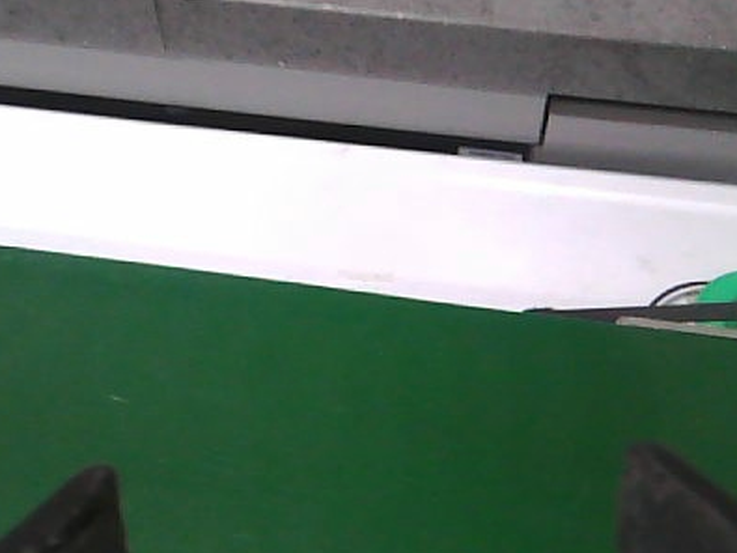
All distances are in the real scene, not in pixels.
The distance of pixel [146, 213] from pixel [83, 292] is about 12.6 centimeters.
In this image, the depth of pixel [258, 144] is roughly 52.5 centimeters.
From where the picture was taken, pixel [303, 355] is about 35.4 centimeters away.
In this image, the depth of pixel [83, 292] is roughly 37.5 centimeters.
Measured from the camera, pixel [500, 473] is 32.2 centimeters away.
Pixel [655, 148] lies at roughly 48.6 centimeters from the camera.
